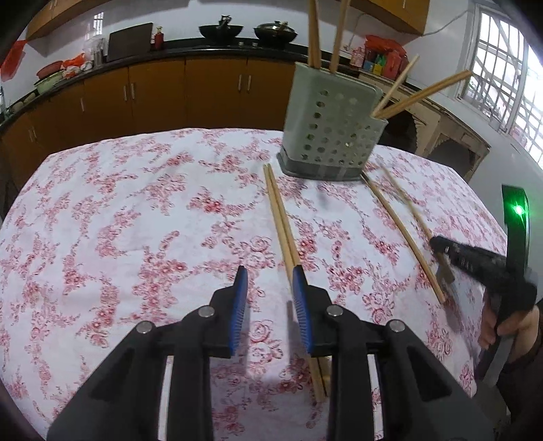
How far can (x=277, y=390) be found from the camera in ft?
0.356

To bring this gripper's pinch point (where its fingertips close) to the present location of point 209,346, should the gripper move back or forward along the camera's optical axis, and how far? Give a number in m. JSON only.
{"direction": "back", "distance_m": 0.067}

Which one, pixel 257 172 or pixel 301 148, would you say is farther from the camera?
pixel 257 172

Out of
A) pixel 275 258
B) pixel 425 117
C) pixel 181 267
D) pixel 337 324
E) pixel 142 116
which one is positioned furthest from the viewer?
pixel 142 116

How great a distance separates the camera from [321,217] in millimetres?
230

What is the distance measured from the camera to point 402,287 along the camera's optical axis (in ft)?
0.589

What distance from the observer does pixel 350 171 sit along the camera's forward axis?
28.4 centimetres

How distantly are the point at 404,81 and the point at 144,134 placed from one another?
2.271 m

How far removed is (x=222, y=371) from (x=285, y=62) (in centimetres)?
144.7

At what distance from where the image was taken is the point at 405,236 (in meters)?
0.231

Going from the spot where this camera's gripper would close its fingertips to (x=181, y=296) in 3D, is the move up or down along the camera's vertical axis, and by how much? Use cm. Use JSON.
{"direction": "down", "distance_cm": 2.4}

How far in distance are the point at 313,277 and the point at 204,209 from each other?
128 millimetres

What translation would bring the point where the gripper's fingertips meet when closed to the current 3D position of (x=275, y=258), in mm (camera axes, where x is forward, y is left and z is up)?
(54, -4, 2)

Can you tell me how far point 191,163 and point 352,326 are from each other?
266mm

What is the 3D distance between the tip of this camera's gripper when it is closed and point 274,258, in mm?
54

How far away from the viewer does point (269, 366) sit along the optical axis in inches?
4.74

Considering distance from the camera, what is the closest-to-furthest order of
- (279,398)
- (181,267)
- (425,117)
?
(279,398) < (181,267) < (425,117)

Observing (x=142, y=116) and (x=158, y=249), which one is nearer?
(x=158, y=249)

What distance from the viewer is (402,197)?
0.978ft

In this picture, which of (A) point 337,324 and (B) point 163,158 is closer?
(A) point 337,324

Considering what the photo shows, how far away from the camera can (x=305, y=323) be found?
77 millimetres

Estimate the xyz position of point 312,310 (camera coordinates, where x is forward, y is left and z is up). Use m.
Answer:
(0.083, -0.018, -0.039)

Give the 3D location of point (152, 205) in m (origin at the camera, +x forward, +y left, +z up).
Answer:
(0.202, 0.129, 0.017)

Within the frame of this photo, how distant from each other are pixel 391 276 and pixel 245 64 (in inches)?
52.50

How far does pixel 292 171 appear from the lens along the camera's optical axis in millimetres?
274

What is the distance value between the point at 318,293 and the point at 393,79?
210.9 centimetres

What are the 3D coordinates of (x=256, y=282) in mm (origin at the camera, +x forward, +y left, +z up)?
(166, 12, -50)
